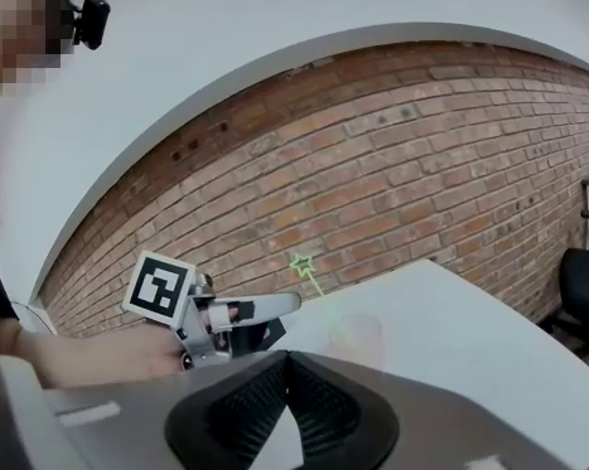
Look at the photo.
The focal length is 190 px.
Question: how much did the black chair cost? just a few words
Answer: can't tell from the photo

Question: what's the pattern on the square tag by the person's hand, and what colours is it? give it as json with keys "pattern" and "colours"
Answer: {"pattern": "blocky square fiducial marker", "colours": ["black", "white"]}

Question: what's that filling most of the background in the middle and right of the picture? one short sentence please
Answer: it's a brick wall.

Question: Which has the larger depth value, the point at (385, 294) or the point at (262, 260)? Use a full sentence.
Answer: Between the point at (385, 294) and the point at (262, 260), the greater distance from the camera belongs to the point at (262, 260).

